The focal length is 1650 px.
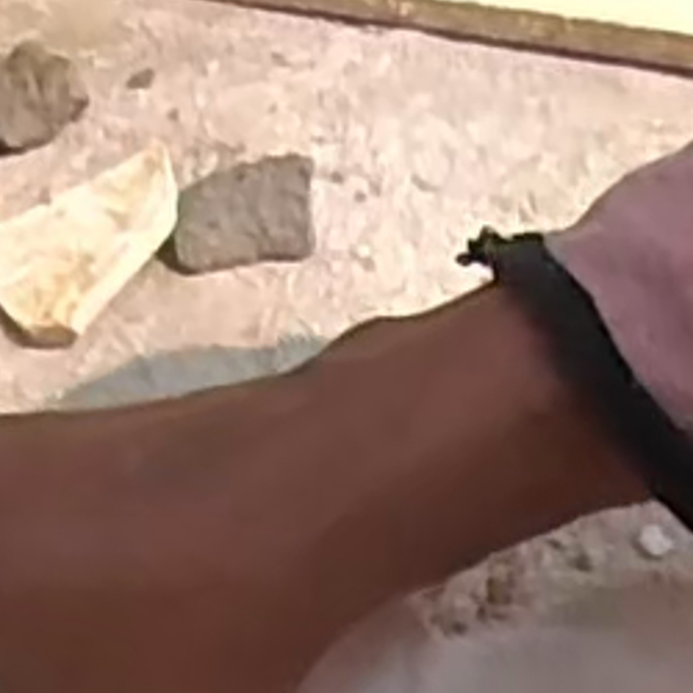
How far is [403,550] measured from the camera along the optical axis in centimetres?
27.9

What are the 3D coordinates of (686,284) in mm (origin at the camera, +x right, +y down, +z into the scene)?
(54, -10, 267)

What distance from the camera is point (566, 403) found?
269mm

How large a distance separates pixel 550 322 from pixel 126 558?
81 mm

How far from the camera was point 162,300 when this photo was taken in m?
0.571

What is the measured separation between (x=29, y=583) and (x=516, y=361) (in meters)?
0.090

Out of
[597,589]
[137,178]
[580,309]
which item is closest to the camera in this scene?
[580,309]

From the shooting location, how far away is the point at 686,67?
63.0cm

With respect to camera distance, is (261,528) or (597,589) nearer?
(261,528)

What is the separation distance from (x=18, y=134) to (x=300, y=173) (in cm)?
12.6

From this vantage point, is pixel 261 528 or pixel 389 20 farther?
pixel 389 20

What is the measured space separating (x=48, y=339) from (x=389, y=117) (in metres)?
0.164

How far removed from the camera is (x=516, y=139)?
2.044 ft

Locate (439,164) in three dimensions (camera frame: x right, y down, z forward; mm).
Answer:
(35, -68, 616)

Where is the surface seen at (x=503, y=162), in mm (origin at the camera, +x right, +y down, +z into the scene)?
(58, -69, 616)

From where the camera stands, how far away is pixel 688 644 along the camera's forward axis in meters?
0.308

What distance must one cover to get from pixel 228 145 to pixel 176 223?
0.063m

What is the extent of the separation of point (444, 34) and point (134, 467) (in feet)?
1.316

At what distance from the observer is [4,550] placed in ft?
0.936

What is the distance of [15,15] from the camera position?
68.6 cm

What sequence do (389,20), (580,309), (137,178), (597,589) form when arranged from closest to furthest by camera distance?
(580,309) → (597,589) → (137,178) → (389,20)

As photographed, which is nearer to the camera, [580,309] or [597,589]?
[580,309]

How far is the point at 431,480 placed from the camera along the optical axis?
27.6 centimetres
